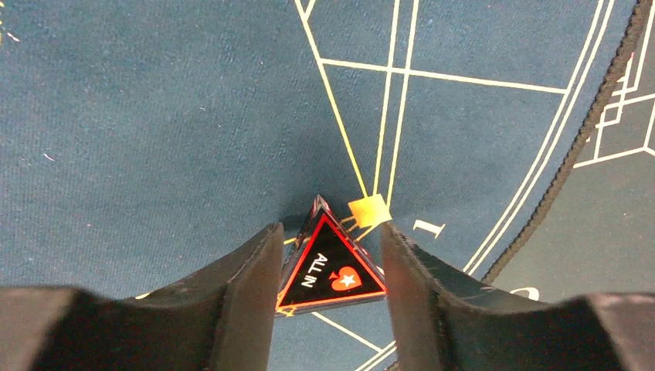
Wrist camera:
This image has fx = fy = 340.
1. How far does the camera sit from point (x=44, y=182)?
13.1 centimeters
2. Distance between point (x=442, y=269) and point (x=44, y=182) please
15.1 centimeters
3. How far is point (x=418, y=35) from where the picture was taken?
12.6 centimeters
4. Find the depth of point (x=412, y=141).
14.5 centimeters
5. does point (x=232, y=229) sit further than 35 centimeters away from the lens
True or false?
false
6. Find the depth of point (x=216, y=247).
15.5 centimeters
7. Which is closer: point (x=551, y=280), point (x=442, y=269)?
point (x=442, y=269)
